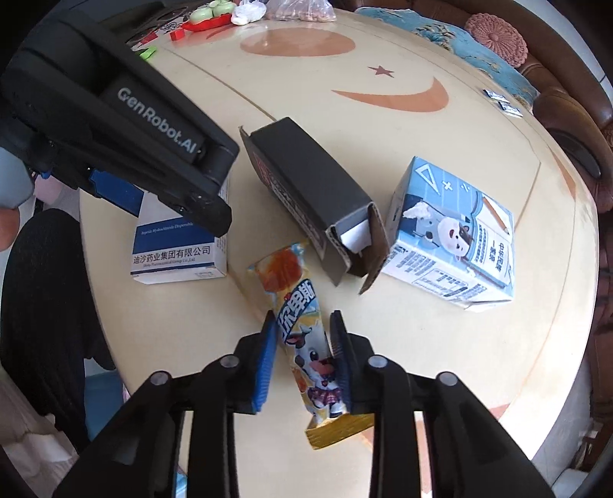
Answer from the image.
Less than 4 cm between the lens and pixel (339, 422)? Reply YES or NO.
NO
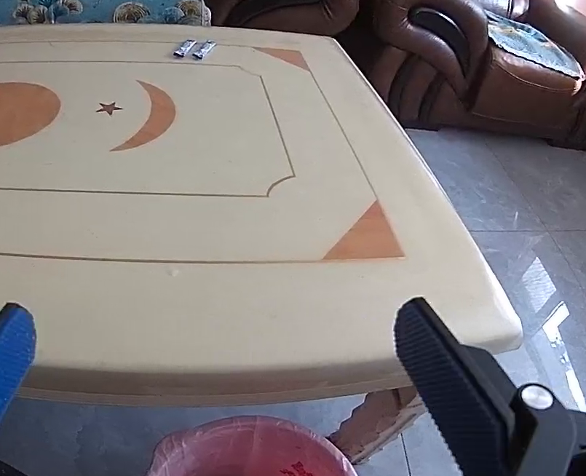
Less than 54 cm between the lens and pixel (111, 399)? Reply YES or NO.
YES
